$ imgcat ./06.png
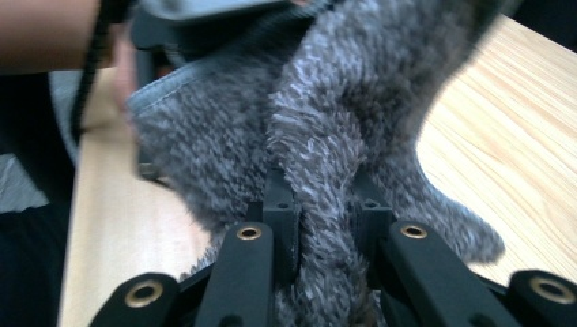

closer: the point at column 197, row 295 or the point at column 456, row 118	point at column 197, row 295
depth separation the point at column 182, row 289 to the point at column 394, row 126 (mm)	32
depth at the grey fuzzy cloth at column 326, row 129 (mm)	85
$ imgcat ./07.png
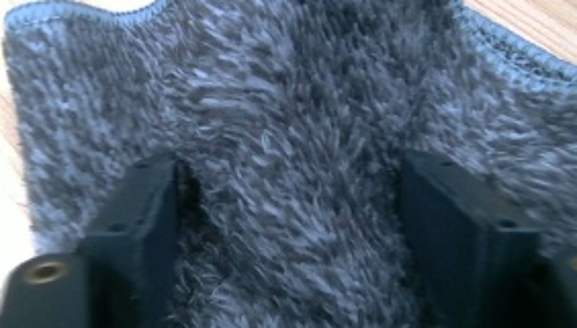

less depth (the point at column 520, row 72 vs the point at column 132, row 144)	point at column 132, row 144
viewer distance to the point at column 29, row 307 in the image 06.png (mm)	211
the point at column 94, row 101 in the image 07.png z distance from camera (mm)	106
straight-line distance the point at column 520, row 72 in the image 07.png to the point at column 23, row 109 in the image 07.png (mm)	127
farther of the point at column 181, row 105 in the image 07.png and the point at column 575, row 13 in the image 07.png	point at column 575, row 13 in the image 07.png
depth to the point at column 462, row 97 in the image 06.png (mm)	323
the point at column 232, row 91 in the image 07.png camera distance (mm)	96
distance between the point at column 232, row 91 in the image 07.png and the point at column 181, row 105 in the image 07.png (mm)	13
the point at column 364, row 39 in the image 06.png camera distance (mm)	81
